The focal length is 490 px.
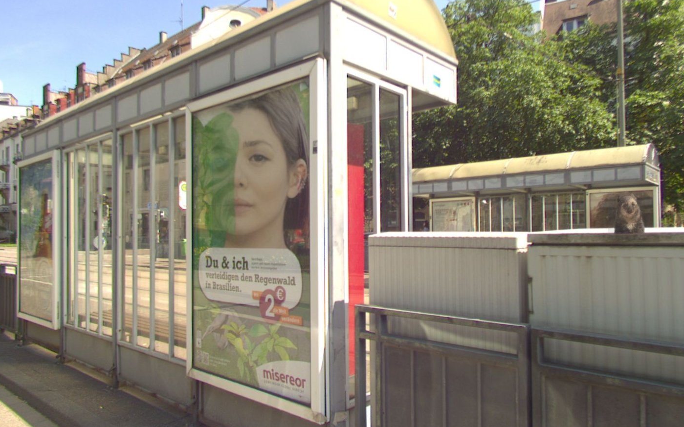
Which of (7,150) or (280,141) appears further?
(7,150)

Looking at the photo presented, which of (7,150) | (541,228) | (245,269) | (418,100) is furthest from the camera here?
(7,150)

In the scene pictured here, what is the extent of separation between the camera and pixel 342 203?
2.56 m

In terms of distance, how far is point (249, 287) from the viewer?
13.2 m

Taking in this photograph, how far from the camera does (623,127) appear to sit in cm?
1783

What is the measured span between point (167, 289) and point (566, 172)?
9952mm

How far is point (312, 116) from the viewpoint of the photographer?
259 centimetres

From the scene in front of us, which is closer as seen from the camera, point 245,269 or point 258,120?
point 258,120

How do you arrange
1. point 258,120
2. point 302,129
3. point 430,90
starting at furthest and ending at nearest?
point 430,90
point 258,120
point 302,129

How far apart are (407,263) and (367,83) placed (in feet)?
3.52

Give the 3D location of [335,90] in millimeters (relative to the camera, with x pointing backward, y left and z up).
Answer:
(-2545, 35, 622)

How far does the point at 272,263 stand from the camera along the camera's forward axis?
17.6 metres

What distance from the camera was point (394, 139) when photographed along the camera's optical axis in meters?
2.98

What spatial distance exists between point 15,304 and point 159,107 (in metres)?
3.94

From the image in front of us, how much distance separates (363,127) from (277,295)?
8.92 m

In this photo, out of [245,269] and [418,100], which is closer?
[418,100]

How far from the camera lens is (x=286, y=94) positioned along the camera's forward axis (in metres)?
2.74

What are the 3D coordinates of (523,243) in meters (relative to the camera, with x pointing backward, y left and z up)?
(-1.97, -0.73, -0.12)

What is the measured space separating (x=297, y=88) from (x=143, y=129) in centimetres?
191

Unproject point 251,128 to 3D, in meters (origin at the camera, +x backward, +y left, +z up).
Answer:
(-2.93, 0.55, 0.50)

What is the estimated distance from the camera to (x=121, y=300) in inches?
417

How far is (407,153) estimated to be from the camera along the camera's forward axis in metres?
3.07

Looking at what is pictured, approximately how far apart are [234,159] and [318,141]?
2.32 ft
